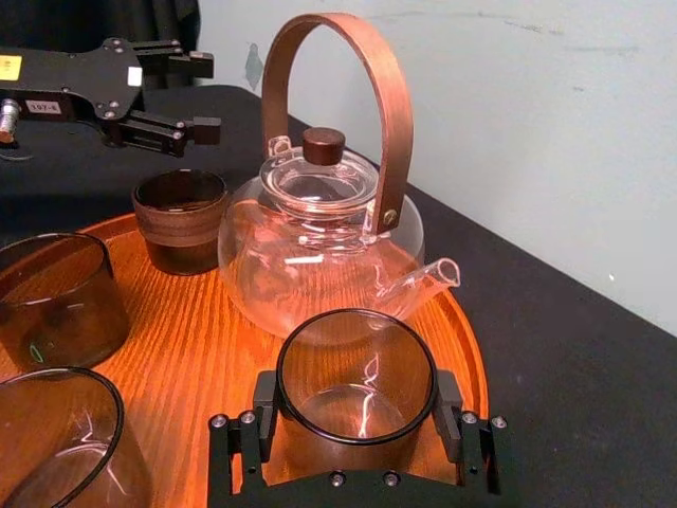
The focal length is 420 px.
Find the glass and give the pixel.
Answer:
(357, 386)

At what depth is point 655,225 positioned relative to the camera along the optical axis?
30.8cm

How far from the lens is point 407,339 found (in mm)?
187

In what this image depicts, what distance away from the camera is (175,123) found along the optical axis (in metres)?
0.285

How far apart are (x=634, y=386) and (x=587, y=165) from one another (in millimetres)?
172

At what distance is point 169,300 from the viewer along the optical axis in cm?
30.7

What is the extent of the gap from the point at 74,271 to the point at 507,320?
0.308 metres

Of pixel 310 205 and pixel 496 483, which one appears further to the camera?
pixel 310 205

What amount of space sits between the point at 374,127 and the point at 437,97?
108 mm

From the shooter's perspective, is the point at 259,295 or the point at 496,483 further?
the point at 259,295

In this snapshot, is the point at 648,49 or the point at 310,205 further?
the point at 648,49

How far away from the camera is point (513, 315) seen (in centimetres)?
31.8

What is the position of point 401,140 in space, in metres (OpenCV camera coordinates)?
(0.030, -0.060, 0.209)

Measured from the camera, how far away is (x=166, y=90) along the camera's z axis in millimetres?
750

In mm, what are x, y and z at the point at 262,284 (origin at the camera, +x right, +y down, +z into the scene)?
(-48, 15, 257)

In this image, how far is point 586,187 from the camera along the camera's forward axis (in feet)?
1.115

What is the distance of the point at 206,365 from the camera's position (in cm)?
26.1

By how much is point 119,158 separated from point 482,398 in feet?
1.597
